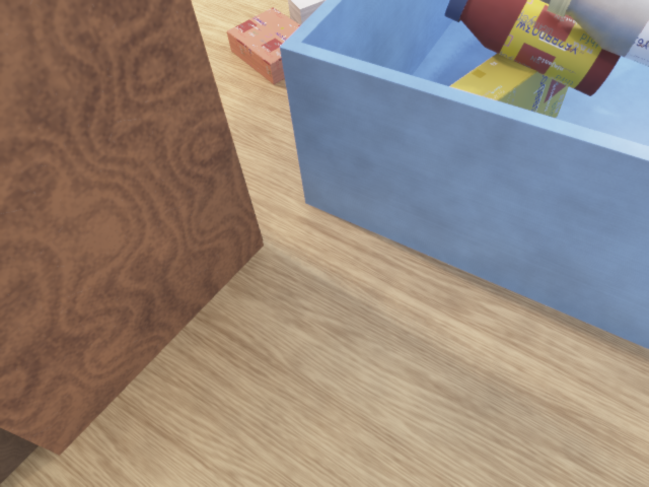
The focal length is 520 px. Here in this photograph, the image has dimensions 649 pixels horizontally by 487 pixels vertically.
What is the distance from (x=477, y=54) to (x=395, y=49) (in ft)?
0.453

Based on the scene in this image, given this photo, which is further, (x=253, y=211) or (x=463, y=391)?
(x=253, y=211)

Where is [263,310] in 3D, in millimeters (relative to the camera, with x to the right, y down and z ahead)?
(-51, 56, 433)

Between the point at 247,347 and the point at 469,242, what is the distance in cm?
19.4

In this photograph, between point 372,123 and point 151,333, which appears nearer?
point 372,123

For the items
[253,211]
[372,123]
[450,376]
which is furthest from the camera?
[253,211]

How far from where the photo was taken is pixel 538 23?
40.2cm

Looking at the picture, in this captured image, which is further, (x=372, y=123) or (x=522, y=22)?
(x=522, y=22)

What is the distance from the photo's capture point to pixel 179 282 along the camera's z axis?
15.54 inches

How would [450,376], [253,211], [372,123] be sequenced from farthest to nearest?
[253,211]
[450,376]
[372,123]

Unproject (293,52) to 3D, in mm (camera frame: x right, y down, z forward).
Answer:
(-21, -130, 353)

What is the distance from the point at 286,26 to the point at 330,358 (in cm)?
40.7

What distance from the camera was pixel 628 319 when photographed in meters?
0.377

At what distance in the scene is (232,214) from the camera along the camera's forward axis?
0.408 m

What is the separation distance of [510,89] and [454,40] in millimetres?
232

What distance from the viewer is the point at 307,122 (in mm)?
401

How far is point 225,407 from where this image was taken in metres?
0.389

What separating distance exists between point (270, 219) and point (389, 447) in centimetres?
22.8

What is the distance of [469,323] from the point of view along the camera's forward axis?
1.354 feet

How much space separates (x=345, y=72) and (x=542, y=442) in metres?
0.286

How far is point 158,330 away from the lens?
40.2cm

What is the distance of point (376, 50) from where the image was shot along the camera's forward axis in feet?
1.554

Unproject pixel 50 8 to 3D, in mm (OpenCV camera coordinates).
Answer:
(-118, -101, 223)
